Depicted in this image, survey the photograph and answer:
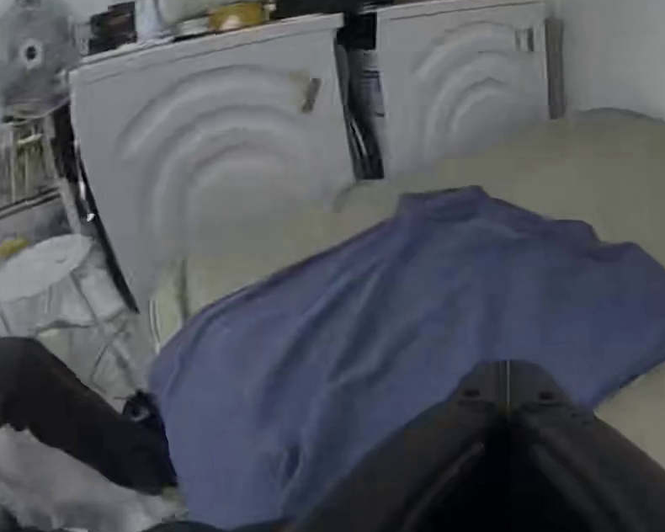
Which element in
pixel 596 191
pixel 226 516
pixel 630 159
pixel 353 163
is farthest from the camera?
pixel 353 163

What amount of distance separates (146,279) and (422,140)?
2.306ft

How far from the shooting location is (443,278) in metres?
0.614

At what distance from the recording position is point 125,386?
142.4cm

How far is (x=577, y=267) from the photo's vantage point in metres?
0.550

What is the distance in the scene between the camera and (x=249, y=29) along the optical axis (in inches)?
34.10

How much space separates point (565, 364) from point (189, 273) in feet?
2.002

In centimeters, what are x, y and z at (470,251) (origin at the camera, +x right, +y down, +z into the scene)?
(19.1, -1.9, 64.9)

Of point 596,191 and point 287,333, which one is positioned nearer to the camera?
point 287,333

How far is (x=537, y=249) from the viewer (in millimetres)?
607

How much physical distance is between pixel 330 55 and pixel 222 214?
396 millimetres

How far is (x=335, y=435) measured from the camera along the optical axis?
44.4 cm

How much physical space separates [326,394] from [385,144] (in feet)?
2.425

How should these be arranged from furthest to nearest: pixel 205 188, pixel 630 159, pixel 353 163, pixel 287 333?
pixel 353 163
pixel 205 188
pixel 630 159
pixel 287 333

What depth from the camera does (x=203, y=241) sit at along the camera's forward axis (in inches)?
39.57

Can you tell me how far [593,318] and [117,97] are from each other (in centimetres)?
86.0

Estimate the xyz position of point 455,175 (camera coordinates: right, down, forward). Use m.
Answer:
(0.237, -0.175, 0.897)

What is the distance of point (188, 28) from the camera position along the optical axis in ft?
3.360

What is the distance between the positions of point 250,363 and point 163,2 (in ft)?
2.978

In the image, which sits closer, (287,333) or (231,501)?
(231,501)

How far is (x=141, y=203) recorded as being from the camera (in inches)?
36.60

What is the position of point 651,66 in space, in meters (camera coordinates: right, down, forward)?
(0.813, -0.511, 0.966)

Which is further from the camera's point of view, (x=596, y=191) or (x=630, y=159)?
(x=630, y=159)
